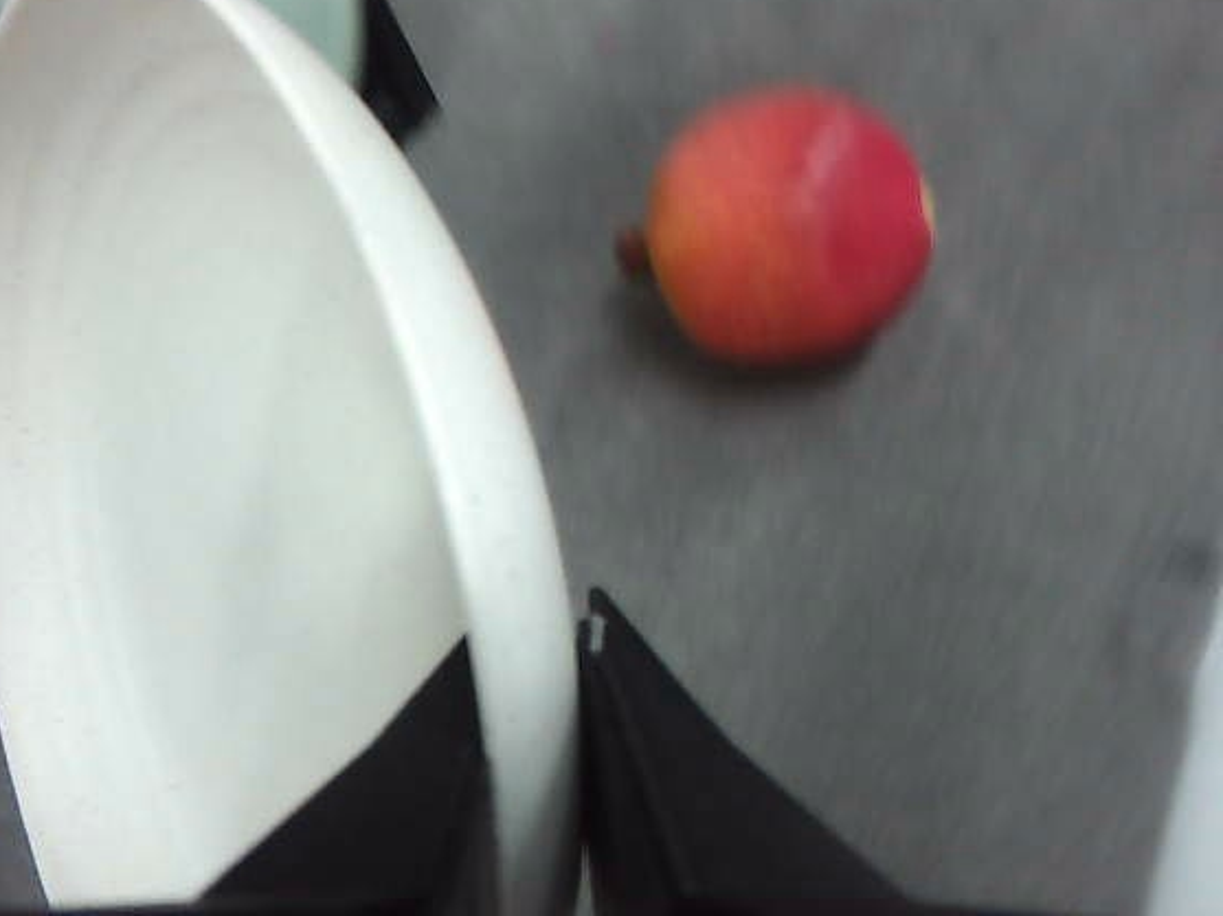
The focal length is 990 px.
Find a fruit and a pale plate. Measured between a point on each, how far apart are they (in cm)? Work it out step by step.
Fruit: at (787, 240), depth ~ 26.5 cm
Pale plate: at (244, 453), depth ~ 18.3 cm
Offset across the image ~ 13.0 cm
Depth offset = 26.5 - 18.3 = 8.2 cm
Distance = sqrt(offset across the image**2 + depth offset**2) = sqrt(13.0**2 + 8.2**2) = 15.4 cm
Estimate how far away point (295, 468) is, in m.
0.171
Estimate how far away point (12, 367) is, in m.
0.228
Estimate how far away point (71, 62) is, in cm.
17.9
